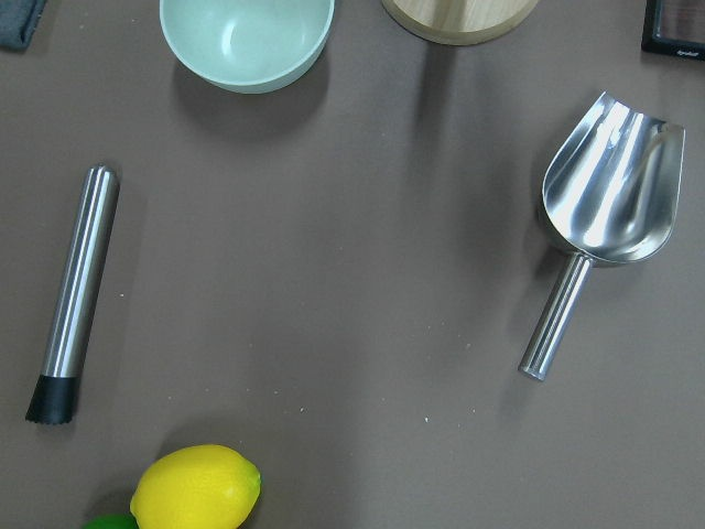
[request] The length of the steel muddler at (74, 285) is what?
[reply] About 8.1 inches.
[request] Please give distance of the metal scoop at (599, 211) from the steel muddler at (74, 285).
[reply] About 16.2 inches.
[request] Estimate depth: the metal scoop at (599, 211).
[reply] About 15.1 inches.
